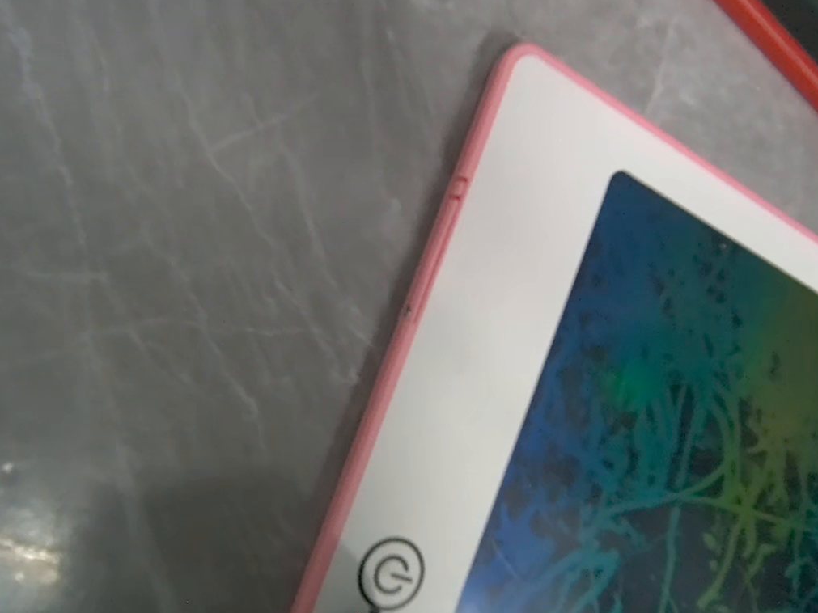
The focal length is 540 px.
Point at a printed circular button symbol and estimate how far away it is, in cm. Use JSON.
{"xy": [392, 574], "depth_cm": 9.8}
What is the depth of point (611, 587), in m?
0.111
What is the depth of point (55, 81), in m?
0.083
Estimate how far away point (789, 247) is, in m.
0.121
